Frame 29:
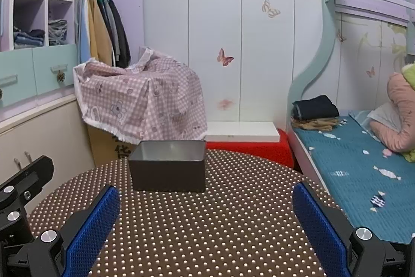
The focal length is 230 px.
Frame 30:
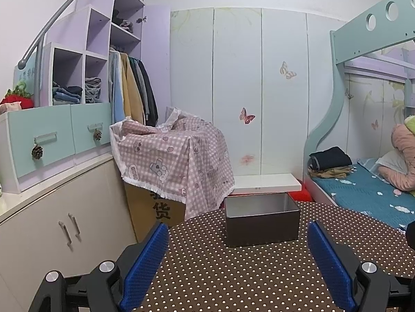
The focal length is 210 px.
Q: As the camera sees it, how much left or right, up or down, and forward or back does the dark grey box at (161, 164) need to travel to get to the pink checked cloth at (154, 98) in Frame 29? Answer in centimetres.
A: 15.5 centimetres to the left, 20.0 centimetres up and 67.0 centimetres forward
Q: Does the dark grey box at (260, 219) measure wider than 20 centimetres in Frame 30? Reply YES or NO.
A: NO
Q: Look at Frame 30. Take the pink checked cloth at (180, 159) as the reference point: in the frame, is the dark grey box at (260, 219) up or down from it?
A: down
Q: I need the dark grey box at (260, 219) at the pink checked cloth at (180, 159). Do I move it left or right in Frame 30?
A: left
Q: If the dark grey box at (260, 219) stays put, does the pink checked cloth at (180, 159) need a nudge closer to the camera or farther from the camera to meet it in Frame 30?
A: closer
